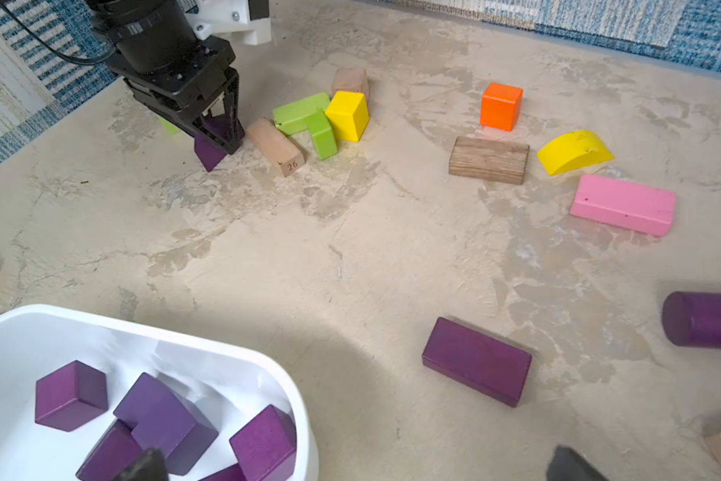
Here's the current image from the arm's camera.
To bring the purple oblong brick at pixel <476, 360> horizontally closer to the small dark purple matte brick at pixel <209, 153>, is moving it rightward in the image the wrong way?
yes
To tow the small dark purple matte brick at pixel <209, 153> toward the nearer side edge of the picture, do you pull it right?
no
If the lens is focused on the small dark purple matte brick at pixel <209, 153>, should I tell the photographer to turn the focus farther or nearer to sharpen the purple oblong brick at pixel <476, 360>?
nearer
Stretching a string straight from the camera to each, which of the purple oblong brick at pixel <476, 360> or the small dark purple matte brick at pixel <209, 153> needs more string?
the small dark purple matte brick
